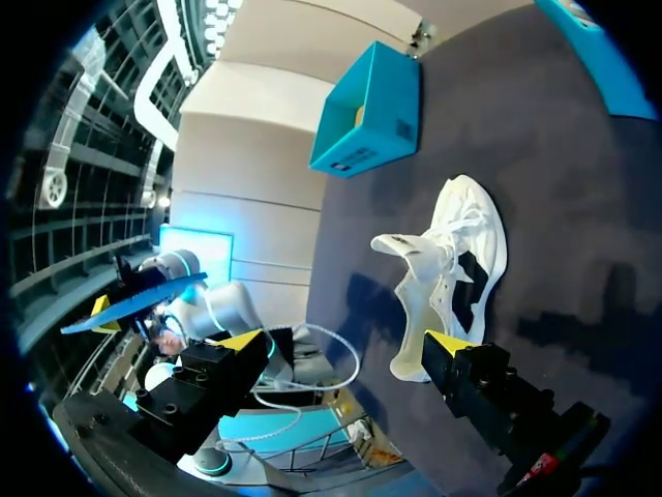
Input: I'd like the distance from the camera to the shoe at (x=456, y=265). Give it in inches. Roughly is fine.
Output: 9in
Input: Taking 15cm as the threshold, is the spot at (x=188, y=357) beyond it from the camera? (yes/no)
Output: No
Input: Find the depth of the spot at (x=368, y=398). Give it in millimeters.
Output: 465mm
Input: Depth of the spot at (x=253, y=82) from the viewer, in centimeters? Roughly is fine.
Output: 131cm
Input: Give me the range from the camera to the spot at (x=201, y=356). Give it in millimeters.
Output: 64mm
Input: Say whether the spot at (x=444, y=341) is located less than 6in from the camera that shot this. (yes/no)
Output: Yes
